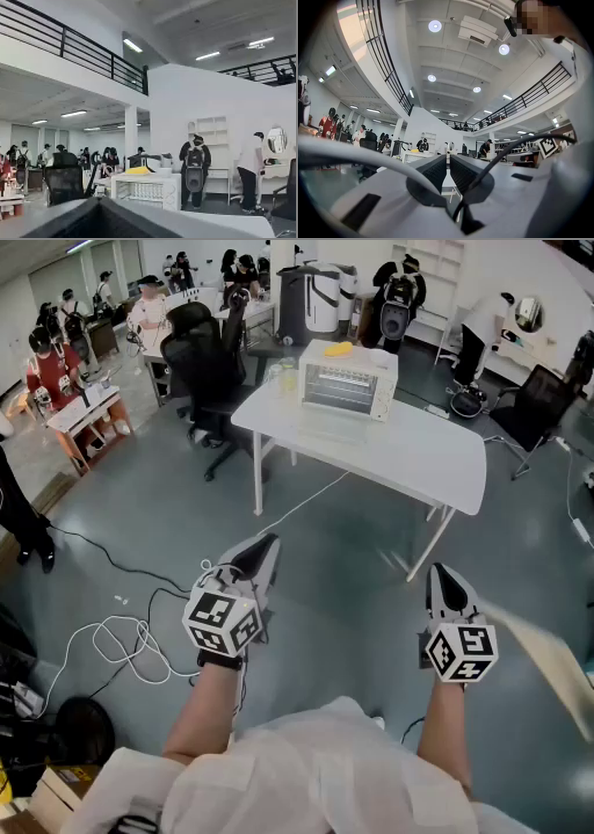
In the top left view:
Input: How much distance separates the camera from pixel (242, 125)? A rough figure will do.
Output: Around 3.9 metres.
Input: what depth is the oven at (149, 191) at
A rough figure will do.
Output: 1.3 metres or so.
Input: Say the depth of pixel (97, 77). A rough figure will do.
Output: It's roughly 3.5 metres from the lens.
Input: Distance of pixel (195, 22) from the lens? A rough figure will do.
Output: Depth: 6.4 metres.
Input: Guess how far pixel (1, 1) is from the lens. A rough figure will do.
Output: Estimated at 1.9 metres.
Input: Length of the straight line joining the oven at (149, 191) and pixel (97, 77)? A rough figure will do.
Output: The distance is about 2.8 metres.
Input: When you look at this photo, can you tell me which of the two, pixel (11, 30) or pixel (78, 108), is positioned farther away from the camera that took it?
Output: The more distant is pixel (78, 108).
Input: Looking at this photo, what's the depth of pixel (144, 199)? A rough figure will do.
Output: Somewhere near 1.3 metres.
